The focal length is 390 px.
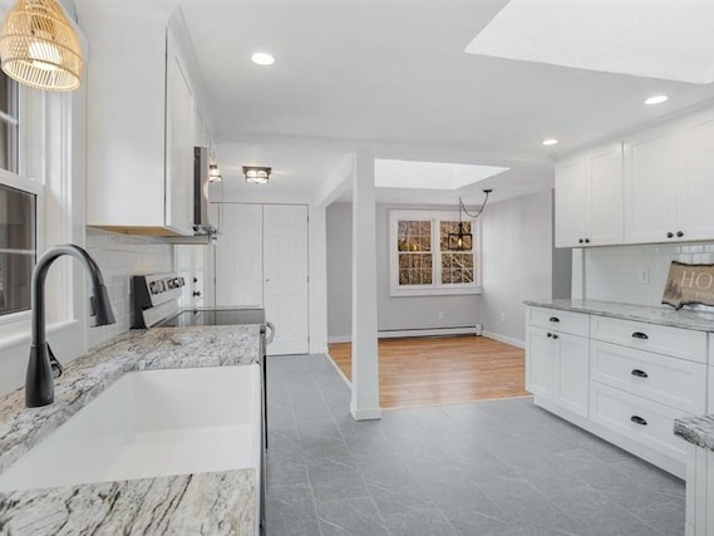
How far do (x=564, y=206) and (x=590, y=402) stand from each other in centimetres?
169

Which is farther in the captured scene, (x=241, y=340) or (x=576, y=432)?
(x=576, y=432)

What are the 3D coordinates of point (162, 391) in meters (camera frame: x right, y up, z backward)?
(-0.65, -0.41, -1.26)

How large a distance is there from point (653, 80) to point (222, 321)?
2.73 m

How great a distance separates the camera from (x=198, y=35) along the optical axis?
167 centimetres

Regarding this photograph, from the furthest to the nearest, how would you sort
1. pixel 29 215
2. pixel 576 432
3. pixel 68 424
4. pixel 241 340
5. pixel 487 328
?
1. pixel 487 328
2. pixel 576 432
3. pixel 241 340
4. pixel 29 215
5. pixel 68 424

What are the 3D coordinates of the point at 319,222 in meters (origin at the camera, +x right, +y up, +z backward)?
(-0.54, 0.64, -5.42)

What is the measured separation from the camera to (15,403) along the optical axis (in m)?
0.88

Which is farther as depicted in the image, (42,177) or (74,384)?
(42,177)

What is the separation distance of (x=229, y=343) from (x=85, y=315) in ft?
1.71

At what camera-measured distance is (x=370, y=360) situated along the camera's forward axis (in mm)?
3139

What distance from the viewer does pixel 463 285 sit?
6.66m

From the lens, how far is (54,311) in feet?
4.22

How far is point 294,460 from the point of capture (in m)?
2.45

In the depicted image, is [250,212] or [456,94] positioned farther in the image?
[250,212]

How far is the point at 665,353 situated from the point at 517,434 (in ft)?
3.56

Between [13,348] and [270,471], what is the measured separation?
1719mm

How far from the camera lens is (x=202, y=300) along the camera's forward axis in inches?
168

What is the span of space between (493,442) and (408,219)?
424 cm

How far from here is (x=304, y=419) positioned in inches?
122

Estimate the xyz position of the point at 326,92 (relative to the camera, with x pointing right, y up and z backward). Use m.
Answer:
(-0.18, 1.03, -2.26)

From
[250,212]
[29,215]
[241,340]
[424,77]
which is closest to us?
[29,215]

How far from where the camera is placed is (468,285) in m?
6.68
